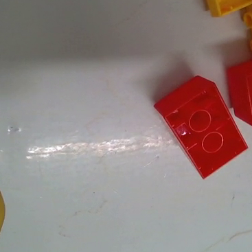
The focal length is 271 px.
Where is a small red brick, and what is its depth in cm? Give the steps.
Position in the image: (200, 126)
Opposite edges: (179, 87), (229, 160)
Apparent span = sqrt((229 - 179)^2 + (160 - 87)^2) = 88 px
Real span ≈ 5.1 cm
Depth = focal length * real span / apparent span = 271 * 5.1 / 88 = 15.7 cm
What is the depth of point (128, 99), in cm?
15.5
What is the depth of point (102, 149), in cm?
16.1
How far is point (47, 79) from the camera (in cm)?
14.3
